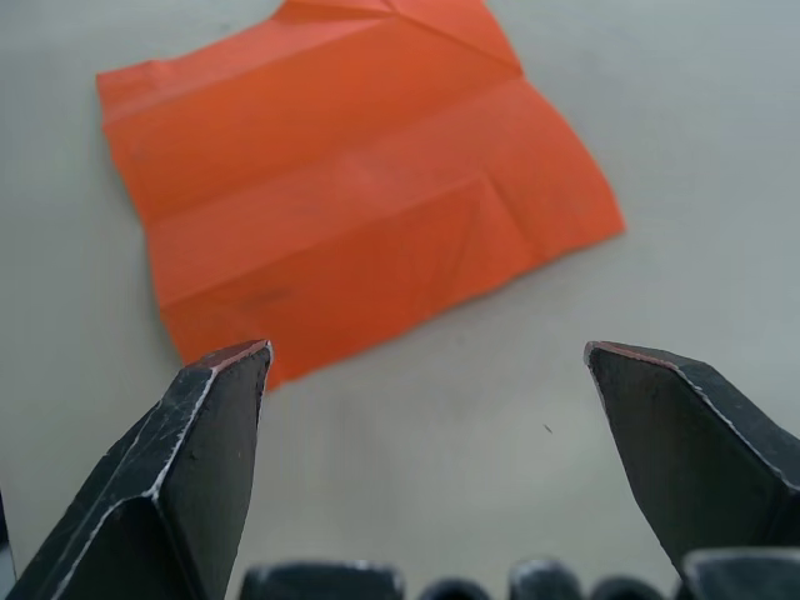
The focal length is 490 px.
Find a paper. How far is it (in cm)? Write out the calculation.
Position in the image: (404, 193)
Edges: (147, 246), (537, 92)
Apparent span = sqrt((537 - 147)**2 + (246 - 92)**2) = 419 px
Physical span ~ 15.2 cm
Depth = focal length * physical span / apparent span = 490 * 15.2 / 419 = 17.8 cm
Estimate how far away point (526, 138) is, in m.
0.179
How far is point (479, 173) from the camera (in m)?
0.173
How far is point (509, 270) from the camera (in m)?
0.159
